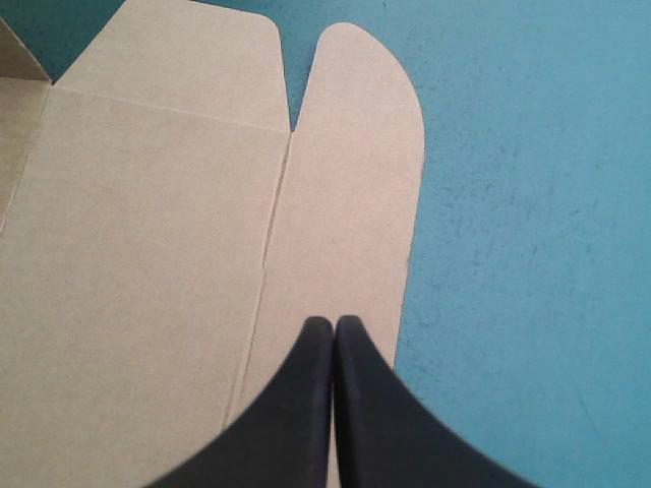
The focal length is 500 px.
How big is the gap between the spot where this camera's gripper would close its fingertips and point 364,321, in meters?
0.229

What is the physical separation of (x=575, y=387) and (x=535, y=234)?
0.106 metres

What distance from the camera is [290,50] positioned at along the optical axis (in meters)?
0.401

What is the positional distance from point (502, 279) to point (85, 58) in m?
0.358

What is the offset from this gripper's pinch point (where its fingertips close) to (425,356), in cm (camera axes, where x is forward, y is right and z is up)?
(21.9, 6.7, -6.0)

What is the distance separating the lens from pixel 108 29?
40.5cm

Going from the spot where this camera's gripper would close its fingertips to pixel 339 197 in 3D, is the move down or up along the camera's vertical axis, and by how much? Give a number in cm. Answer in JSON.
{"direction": "up", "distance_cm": 4.9}

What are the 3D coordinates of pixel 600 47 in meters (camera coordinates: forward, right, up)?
(0.401, 0.218, 0.137)

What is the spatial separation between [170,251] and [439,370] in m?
0.204

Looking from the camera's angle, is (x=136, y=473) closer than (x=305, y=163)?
Yes

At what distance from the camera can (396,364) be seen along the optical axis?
1.115 feet

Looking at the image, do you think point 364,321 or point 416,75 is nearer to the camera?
point 364,321

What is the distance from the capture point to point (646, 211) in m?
0.368

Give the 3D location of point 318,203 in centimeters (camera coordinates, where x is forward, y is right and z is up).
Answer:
(36.9, -0.4, 1.2)

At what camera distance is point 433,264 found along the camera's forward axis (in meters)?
0.357

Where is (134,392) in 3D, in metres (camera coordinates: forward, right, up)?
(0.332, -0.125, -0.113)

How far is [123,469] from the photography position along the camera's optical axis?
319 millimetres

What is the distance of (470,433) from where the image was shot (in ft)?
1.080

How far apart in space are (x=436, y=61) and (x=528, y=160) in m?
0.105

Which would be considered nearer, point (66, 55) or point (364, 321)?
point (364, 321)

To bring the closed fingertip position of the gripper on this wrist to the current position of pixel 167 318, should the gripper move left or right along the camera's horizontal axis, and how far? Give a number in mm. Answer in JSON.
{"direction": "left", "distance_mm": 109}

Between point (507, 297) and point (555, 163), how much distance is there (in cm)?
10.9

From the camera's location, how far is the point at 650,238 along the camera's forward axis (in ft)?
1.192

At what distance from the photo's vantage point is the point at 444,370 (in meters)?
0.339

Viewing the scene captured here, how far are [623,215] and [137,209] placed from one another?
35.2 cm
